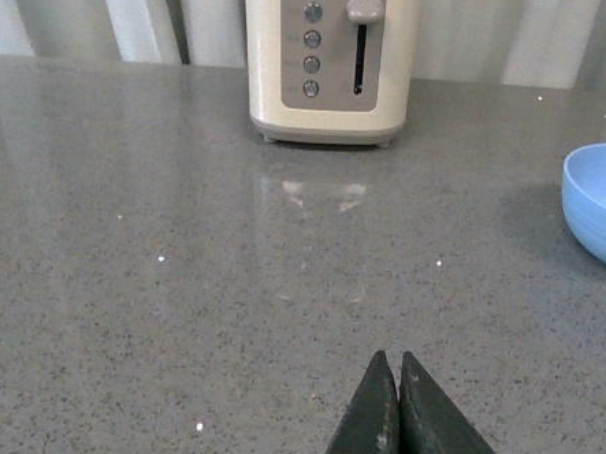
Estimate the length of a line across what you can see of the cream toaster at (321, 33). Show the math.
Actual size ≈ 14.2 cm
Opposite edges: (248, 33), (416, 33)
Size in the image = 416 - 248 = 168 px
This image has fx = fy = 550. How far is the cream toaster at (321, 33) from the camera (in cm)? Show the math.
Distance = focal length × actual size / size in the image = 550 × 14.2 / 168 = 46.5 cm
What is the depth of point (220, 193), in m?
0.447
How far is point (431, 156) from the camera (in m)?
0.526
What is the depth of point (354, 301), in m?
0.335
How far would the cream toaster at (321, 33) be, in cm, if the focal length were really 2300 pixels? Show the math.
Distance = focal length × actual size / size in the image = 2300 × 14.2 / 168 = 194.4 cm
